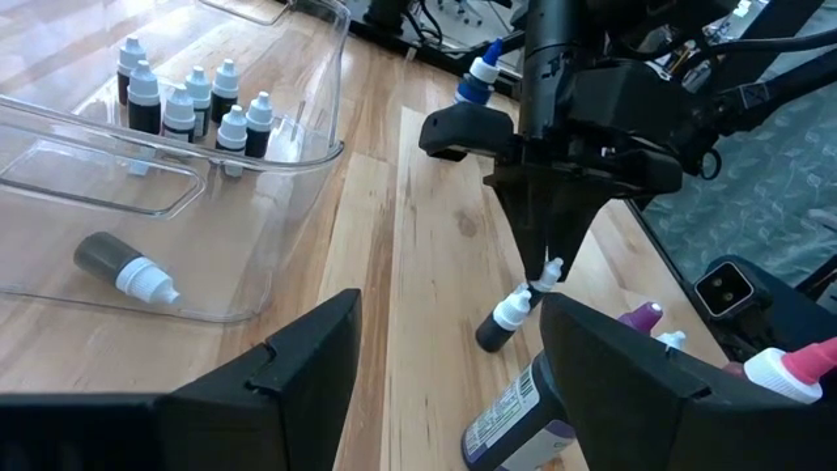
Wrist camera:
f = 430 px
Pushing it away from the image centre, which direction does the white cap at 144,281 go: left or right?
Left
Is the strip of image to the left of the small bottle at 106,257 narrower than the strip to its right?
Yes
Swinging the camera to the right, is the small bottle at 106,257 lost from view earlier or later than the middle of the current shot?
Earlier
